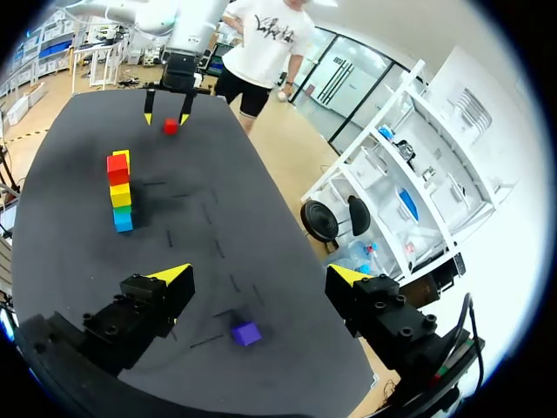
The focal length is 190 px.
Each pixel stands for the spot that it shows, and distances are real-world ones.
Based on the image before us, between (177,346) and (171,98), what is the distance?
714mm

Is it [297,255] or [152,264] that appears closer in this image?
[152,264]

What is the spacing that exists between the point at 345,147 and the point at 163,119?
308.8 cm

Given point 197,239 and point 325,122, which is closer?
point 197,239

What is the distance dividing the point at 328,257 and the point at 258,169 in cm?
105.7

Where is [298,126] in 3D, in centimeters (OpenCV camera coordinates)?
(52.2, -127.7, 286.1)

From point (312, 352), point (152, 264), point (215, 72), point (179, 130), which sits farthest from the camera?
point (215, 72)

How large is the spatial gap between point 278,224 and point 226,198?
130 millimetres

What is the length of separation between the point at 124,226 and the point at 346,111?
3321 mm

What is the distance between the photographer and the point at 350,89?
2.448m

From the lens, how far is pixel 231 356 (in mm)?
206

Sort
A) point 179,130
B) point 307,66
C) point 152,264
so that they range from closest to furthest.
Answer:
point 152,264, point 179,130, point 307,66

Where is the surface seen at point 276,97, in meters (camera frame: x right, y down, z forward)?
(0.198, -2.210, 3.383)

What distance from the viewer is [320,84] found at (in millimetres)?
2837

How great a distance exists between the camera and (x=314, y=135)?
300.1cm

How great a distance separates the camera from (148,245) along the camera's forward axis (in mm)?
252

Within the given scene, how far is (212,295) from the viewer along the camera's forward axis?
25.9 centimetres

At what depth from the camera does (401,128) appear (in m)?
1.236

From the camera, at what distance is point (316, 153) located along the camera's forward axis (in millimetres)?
2573

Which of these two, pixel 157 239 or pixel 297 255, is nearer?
pixel 157 239

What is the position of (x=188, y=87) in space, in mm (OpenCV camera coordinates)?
(-182, -269, 338)

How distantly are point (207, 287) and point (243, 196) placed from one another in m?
0.222

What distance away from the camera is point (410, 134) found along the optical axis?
118.4 cm
